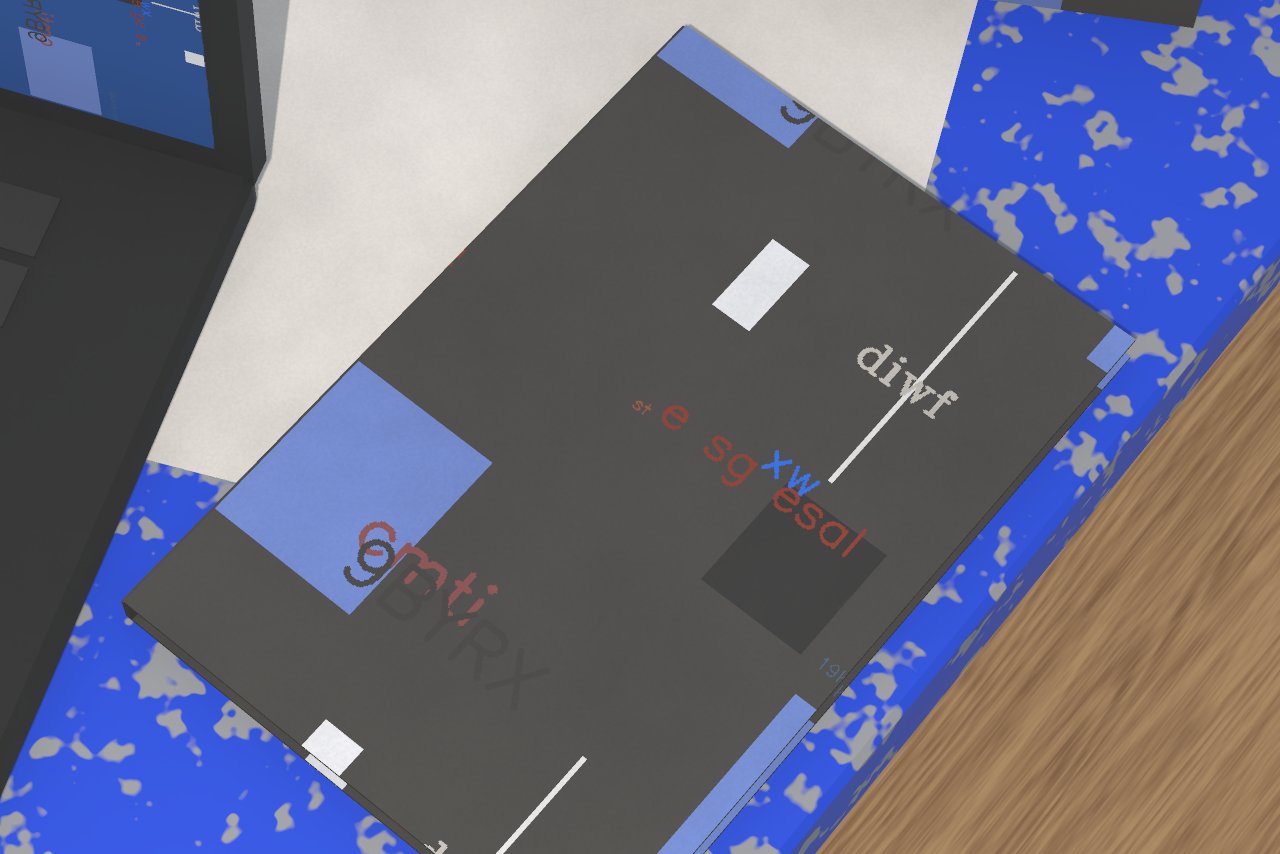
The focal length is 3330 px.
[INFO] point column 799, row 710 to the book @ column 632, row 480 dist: 6.5 cm
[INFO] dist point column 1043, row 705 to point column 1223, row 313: 72.7 cm
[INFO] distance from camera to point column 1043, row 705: 148.1 cm
